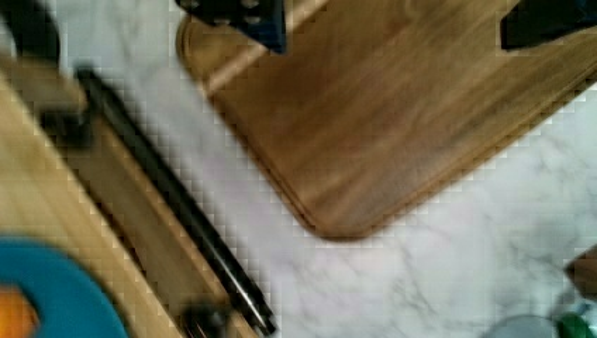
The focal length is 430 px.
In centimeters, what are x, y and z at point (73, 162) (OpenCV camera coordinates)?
(-19.4, -0.1, 36.6)

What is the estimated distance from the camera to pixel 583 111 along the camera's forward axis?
41.4cm

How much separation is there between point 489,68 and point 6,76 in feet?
1.418

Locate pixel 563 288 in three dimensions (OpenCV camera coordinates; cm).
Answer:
(24.4, 11.7, 41.1)

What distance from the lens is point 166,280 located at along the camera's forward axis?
0.365m

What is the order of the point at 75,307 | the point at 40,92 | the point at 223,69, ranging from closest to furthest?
the point at 75,307, the point at 40,92, the point at 223,69

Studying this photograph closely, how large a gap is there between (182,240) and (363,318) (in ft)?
0.646

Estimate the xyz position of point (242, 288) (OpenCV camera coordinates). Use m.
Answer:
(-0.051, 0.102, 0.359)

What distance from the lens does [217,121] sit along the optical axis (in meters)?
0.461

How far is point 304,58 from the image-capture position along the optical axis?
17.20 inches

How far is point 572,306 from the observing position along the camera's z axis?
409 mm

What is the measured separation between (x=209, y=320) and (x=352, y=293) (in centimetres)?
15.0

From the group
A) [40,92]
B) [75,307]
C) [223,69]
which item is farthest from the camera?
[223,69]

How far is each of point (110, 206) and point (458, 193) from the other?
1.048ft

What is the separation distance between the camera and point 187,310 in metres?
0.355

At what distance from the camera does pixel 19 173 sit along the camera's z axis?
13.64 inches

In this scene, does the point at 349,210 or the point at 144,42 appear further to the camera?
the point at 144,42

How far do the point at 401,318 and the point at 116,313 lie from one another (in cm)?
26.3

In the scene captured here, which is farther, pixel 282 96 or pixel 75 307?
pixel 282 96

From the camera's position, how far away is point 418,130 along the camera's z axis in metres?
0.419

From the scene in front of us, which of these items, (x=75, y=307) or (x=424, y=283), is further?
(x=424, y=283)

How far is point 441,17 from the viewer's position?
1.378 ft

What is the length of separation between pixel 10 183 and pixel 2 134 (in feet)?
0.133
